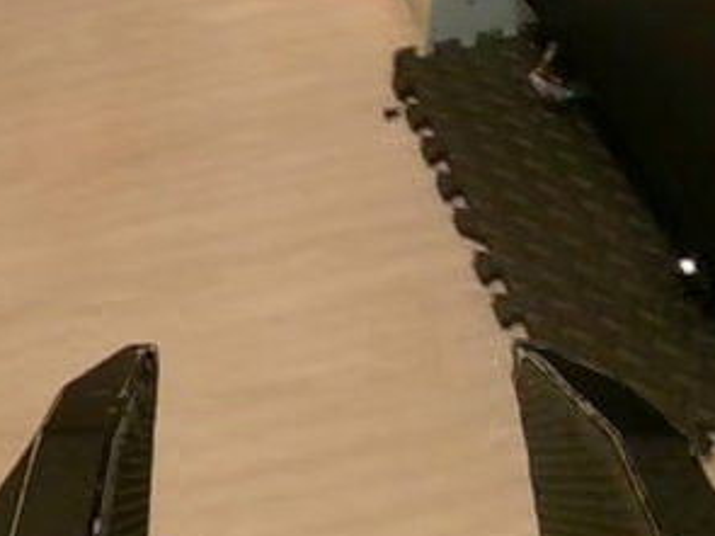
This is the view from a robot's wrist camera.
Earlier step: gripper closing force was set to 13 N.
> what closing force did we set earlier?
The closing force was set to 13 N.
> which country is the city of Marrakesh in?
Marrakesh is in Morocco.
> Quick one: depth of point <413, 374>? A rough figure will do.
The range from the camera to point <413, 374> is 38 inches.
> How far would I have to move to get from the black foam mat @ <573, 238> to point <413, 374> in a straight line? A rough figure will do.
Measured in 3D, the distance from the black foam mat @ <573, 238> to point <413, 374> is 9 inches.
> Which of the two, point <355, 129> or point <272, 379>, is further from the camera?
Out of point <355, 129> and point <272, 379>, the one further from the camera is point <355, 129>.
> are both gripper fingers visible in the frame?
Yes, both are.
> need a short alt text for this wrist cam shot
An open gripper points down at a wood-look surface beside a textured mat with an interlocking edge.
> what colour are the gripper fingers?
The gripper fingers are black.
